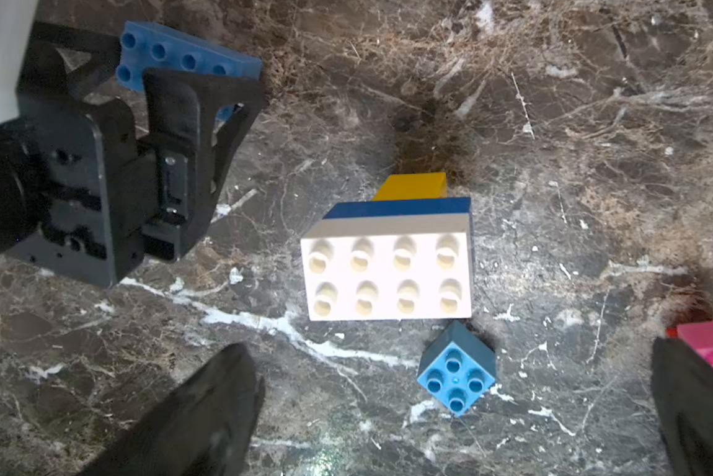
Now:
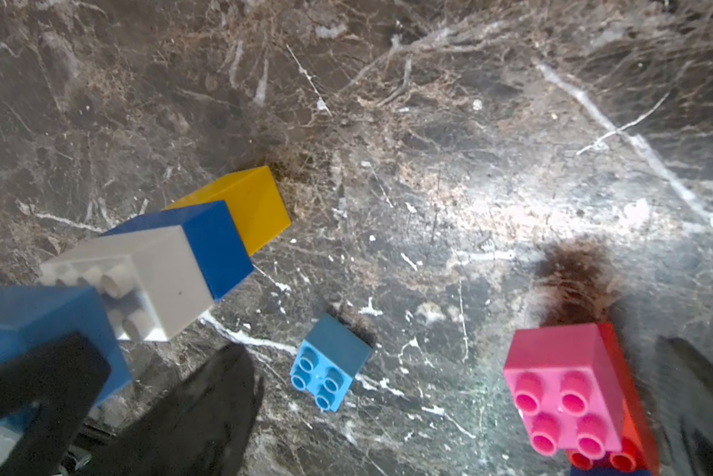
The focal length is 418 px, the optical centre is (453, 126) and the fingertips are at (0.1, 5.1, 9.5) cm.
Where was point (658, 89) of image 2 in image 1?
out of view
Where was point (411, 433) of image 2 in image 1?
[506, 439]
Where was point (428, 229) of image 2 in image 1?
[594, 244]
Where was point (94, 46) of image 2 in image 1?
[260, 23]
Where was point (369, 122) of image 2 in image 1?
[570, 150]
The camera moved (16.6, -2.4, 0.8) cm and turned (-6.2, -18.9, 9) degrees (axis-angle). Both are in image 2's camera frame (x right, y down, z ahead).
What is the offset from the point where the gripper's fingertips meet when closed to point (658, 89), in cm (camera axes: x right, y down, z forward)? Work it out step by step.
In image 1: out of view, so can't triangulate
Depth ≈ 13.6 cm
Right of the camera = (x - centre x) · depth / focal length = (658 - 453) · 13.6 / 418 = 6.7 cm
Down from the camera = (y - centre y) · depth / focal length = (89 - 126) · 13.6 / 418 = -1.2 cm
Offset = (right, down, depth) - fingertips = (6.7, -1.2, 13.6) - (0.1, 5.1, 9.5) = (6.6, -6.3, 4.1) cm
Between the fingers? no
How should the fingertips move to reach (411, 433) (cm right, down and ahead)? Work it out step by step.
In image 1: (506, 439)
Lens distortion: small
Corrected for the turn = (506, 439) rotated by (6.2, 18.9, -9) degrees = (697, 382)
Parallax in x = 697 - 411 = 286 px
Pixels from centre = 697 - 453 = 244 px
Depth = (focal length · move right - pixels from centre · move ahead) / parallax = (418 · 16.6 - 244 · 0.8) / 286 = (6938.8 - 195.2) / 286 = 6743.6 / 286 = 23.6 cm
Right of the camera ≈ -2.4 cm
Down from the camera ≈ 16.2 cm
Offset = (right, down, depth) - fingertips = (-2.4, 16.2, 23.6) - (0.1, 5.1, 9.5) = (-2.5, 11.1, 14.1) cm
Between the fingers? no
